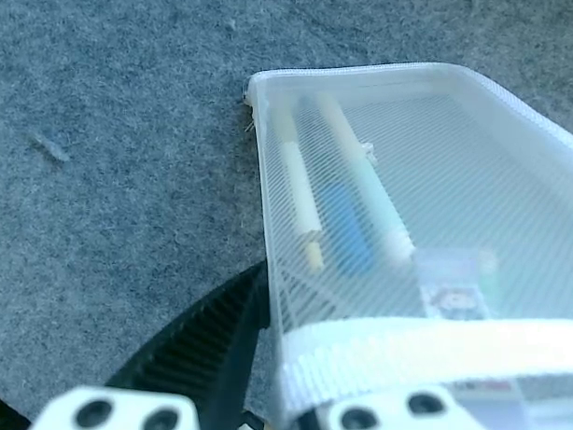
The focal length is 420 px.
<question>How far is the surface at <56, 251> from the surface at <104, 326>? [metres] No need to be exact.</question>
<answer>The real-world distance between the surface at <56, 251> and the surface at <104, 326> is approximately 0.06 metres.</answer>
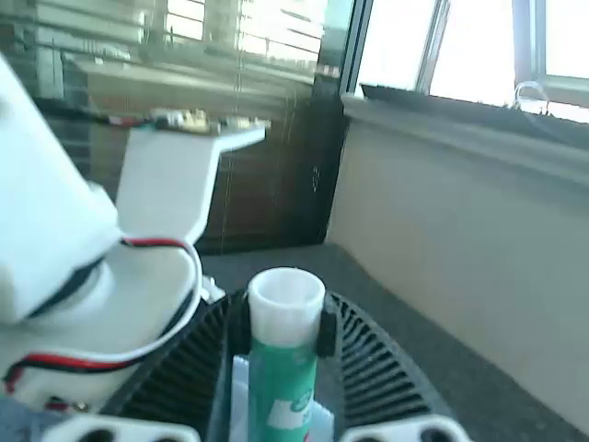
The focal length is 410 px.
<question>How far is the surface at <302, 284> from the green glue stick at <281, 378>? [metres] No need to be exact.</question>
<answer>The real-world distance between the surface at <302, 284> and the green glue stick at <281, 378> is approximately 0.03 metres.</answer>
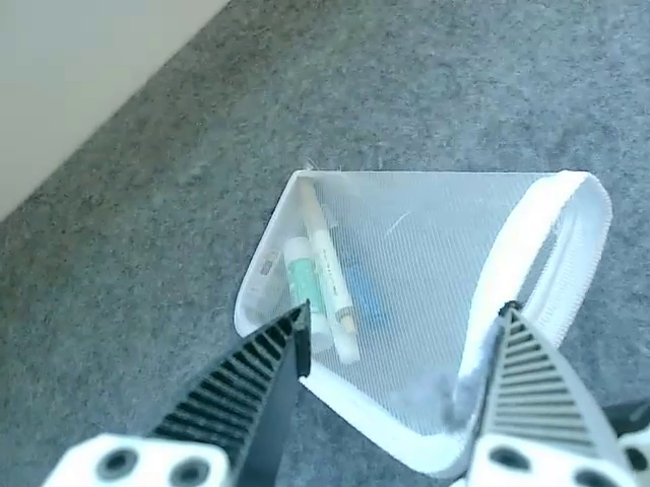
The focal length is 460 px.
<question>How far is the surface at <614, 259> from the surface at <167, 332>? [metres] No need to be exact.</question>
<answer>The real-world distance between the surface at <614, 259> and the surface at <167, 332> is approximately 0.30 metres.</answer>
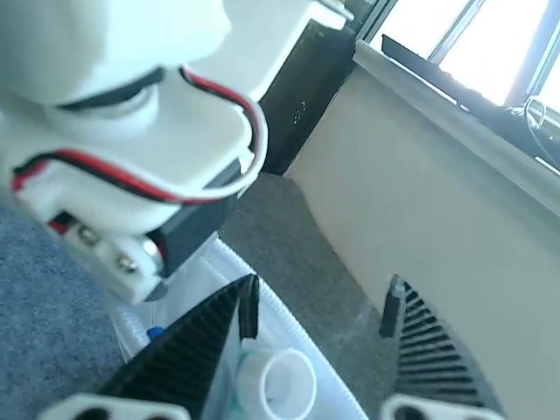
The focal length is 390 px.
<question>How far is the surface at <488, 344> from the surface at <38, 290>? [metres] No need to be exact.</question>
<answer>The real-world distance between the surface at <488, 344> and the surface at <38, 290> is approximately 0.45 metres.</answer>
